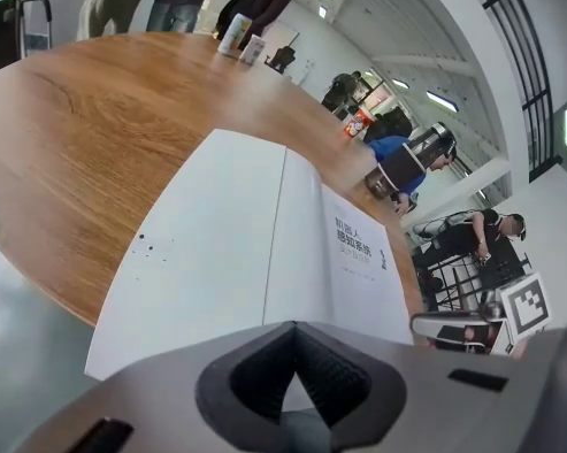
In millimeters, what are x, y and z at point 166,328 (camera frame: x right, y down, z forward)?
(-74, 62, 87)

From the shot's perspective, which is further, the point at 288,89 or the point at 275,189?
the point at 288,89

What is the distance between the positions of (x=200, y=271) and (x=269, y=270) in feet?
0.183

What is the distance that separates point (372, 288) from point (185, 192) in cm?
24.2

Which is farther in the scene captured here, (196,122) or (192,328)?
(196,122)

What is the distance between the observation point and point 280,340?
3.17 inches

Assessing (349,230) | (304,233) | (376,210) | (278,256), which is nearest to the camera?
(278,256)

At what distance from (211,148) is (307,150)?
0.209 metres

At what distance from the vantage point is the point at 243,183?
182mm

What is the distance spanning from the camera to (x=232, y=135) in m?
0.216

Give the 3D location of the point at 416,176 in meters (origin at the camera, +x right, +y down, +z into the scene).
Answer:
(0.333, -0.130, 0.360)

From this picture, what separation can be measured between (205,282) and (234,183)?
0.104 m

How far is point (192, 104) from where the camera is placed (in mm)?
211

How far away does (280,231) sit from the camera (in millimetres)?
172

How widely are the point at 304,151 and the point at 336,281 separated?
25.2 cm

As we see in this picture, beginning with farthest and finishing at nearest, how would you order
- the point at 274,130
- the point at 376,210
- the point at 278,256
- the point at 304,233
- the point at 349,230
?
the point at 376,210
the point at 274,130
the point at 349,230
the point at 304,233
the point at 278,256

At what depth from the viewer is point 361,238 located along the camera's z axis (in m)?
0.253

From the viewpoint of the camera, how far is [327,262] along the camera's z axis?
18.0 cm

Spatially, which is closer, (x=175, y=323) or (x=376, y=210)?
(x=175, y=323)

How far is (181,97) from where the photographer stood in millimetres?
205

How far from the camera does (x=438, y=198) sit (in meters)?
2.326

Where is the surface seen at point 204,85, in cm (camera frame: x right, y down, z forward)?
(-14.7, -26.0, 25.6)

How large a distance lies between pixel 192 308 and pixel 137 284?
0.130 ft
